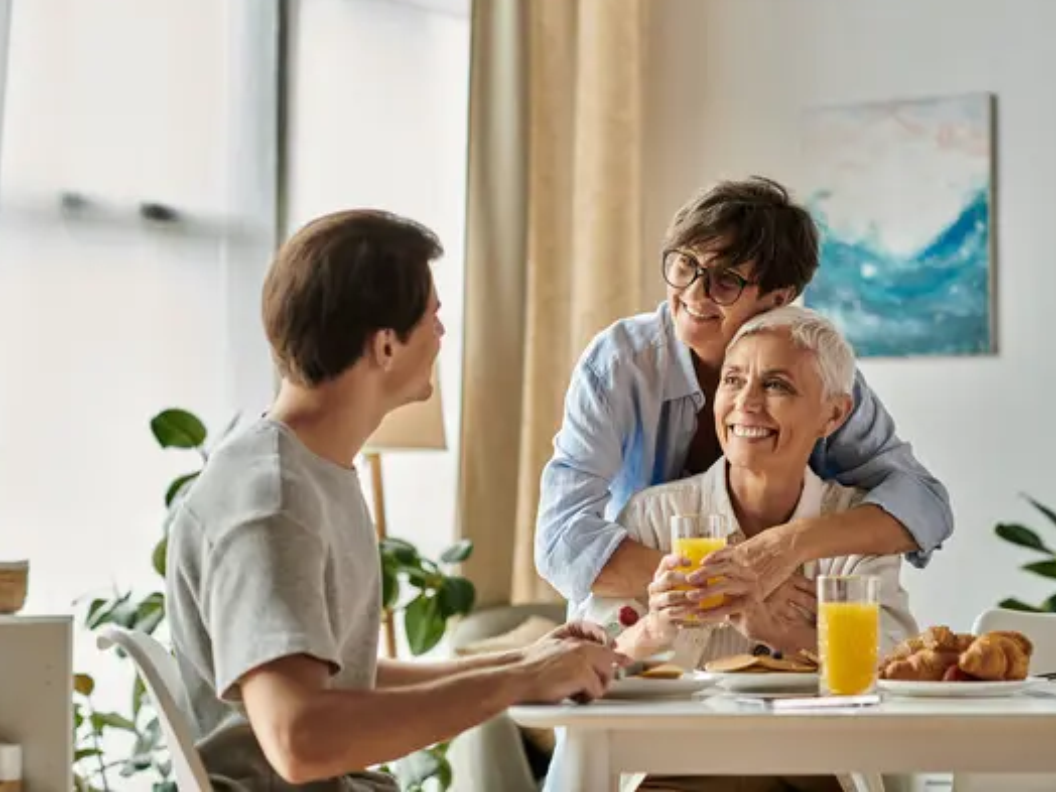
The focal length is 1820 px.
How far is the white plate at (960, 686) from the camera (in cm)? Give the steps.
Endpoints: (877, 683), (1044, 683)
Actual size ≈ 18.8 cm
Apparent size = 1044 − 877 = 167 px
Depth = focal length × actual size / apparent size = 1820 × 18.8 / 167 = 204.9 cm
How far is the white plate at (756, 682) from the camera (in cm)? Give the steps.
Endpoints: (713, 682), (818, 682)
Actual size ≈ 12.2 cm
Apparent size = 818 − 713 = 105 px
Depth = focal length × actual size / apparent size = 1820 × 12.2 / 105 = 211.5 cm
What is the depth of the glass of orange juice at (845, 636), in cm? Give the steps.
Endpoints: (847, 575), (850, 695)
Actual size ≈ 13.8 cm
Apparent size = √((850 − 847)² + (695 − 575)²) = 120 px
Depth = focal length × actual size / apparent size = 1820 × 13.8 / 120 = 209.3 cm
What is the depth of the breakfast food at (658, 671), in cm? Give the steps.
Endpoints: (639, 672), (683, 673)
Actual size ≈ 5.1 cm
Apparent size = √((683 − 639)² + (673 − 672)²) = 44 px
Depth = focal length × actual size / apparent size = 1820 × 5.1 / 44 = 211.0 cm
